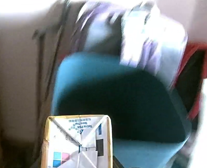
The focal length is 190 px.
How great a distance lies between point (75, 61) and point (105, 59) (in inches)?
2.65

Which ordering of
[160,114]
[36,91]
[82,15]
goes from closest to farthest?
[160,114] → [82,15] → [36,91]

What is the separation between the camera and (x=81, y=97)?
0.448 m

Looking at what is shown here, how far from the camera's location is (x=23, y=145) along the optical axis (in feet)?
3.067

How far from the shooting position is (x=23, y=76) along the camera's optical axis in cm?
71.2

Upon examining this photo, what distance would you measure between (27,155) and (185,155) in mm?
762

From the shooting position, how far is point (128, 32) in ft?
1.422

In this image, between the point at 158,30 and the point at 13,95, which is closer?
the point at 158,30

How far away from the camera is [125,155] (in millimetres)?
247

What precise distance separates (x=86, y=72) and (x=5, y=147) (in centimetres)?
77.3

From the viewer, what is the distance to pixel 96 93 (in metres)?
0.452

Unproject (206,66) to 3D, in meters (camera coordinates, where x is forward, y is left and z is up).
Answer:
(0.634, -0.374, 0.075)

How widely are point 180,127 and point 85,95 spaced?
23.0 cm

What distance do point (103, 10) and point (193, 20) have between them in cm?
38.7

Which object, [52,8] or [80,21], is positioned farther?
[52,8]

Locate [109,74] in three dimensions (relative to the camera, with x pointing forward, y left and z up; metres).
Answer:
(0.430, -0.014, 0.023)

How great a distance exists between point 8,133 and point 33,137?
13.0cm

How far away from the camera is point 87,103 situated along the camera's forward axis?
0.462m

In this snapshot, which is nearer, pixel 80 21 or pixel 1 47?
pixel 80 21

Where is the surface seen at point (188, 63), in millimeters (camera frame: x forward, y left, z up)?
(627, -298, 80)

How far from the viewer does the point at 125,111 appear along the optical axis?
0.474 meters

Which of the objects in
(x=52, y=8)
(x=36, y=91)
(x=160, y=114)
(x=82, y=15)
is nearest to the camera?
(x=160, y=114)

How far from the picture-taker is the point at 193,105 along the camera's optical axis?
2.157 ft
